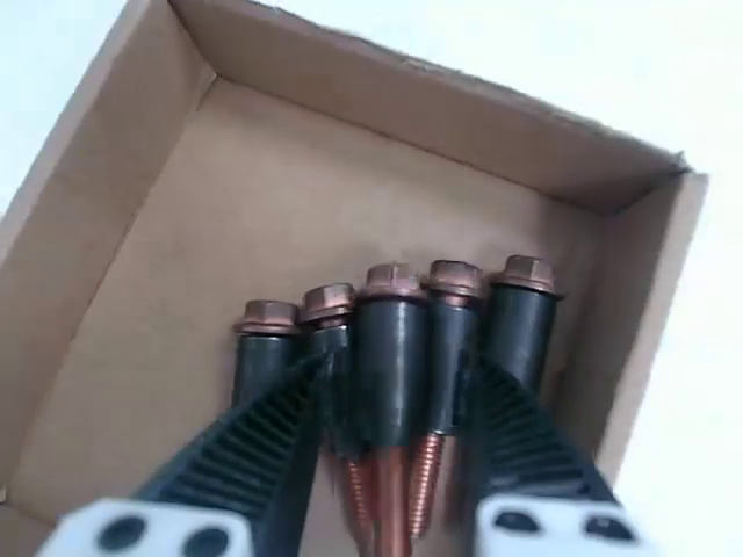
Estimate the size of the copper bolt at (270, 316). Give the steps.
Real span ≈ 1.5 cm
Edges: (244, 316), (296, 317)
Apparent span = √((296 − 244)² + (317 − 316)²) = 52 px
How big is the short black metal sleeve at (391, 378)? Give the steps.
Real span ≈ 4.0 cm
Edges: (391, 298), (391, 445)
Apparent span = 445 − 298 = 147 px
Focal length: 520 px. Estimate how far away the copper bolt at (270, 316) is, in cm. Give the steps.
Depth = focal length × real span ÷ apparent span = 520 × 1.5 ÷ 52 = 15.0 cm
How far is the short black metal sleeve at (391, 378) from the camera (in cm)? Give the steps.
Depth = focal length × real span ÷ apparent span = 520 × 4.0 ÷ 147 = 14.1 cm
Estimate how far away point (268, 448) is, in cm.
9.7
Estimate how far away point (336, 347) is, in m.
0.150
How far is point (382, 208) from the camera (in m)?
0.173
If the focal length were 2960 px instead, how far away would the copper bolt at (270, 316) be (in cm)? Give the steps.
Depth = focal length × real span ÷ apparent span = 2960 × 1.5 ÷ 52 = 85.4 cm
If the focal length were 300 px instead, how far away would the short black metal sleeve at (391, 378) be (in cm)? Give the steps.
Depth = focal length × real span ÷ apparent span = 300 × 4.0 ÷ 147 = 8.2 cm
